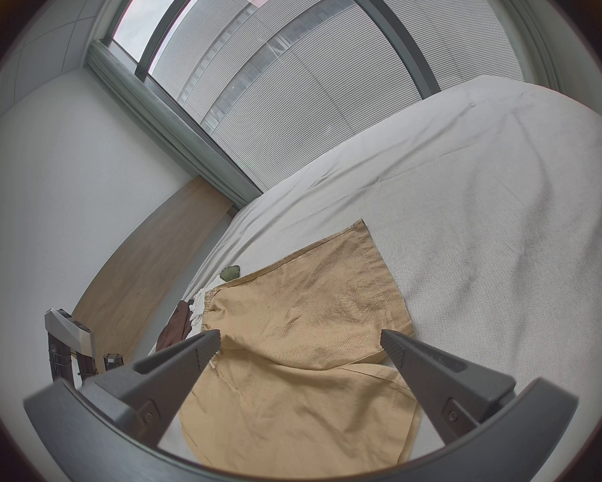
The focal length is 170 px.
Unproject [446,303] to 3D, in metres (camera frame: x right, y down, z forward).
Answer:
(0.152, 0.064, 0.141)

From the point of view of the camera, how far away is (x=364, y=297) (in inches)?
8.14

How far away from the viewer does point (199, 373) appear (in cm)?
6.4

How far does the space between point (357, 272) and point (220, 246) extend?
950 millimetres

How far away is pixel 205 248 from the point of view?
115.2 cm

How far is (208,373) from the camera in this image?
30.6 centimetres

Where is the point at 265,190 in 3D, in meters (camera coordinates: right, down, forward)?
(-0.289, -0.413, 1.377)

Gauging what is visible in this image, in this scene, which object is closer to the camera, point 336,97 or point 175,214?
point 336,97

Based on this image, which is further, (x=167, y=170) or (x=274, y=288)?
(x=167, y=170)

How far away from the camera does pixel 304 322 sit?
23.6 centimetres

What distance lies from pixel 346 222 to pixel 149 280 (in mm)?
1082

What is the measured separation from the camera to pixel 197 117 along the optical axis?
3.465 feet

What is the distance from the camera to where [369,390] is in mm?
116

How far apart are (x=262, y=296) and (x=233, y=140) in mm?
1244

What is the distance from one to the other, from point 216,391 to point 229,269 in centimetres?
36.0

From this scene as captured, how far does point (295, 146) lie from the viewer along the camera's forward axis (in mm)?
1089

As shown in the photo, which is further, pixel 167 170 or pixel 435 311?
pixel 167 170

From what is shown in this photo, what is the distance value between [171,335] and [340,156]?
0.977 m

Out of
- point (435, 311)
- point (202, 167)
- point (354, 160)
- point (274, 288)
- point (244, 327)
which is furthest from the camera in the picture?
point (202, 167)

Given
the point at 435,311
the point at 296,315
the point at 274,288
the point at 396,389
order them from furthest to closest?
1. the point at 274,288
2. the point at 296,315
3. the point at 435,311
4. the point at 396,389

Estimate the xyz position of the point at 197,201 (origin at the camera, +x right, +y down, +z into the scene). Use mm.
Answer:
(-787, -302, 1180)

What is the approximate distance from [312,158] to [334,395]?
3.981 ft

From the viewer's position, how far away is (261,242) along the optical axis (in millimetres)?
596
